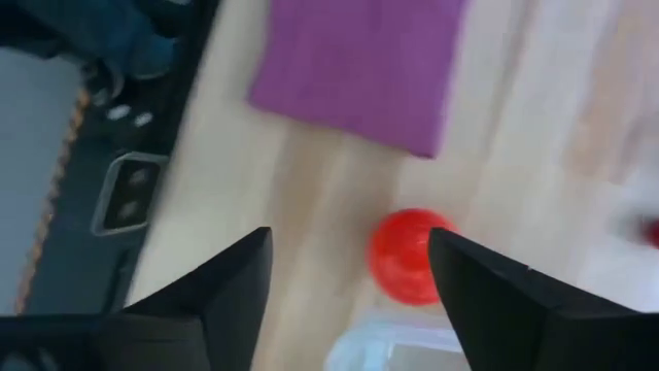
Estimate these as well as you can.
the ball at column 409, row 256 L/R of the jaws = right
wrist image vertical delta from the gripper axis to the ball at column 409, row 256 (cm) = 4.4 down
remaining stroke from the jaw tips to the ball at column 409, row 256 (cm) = 6.1
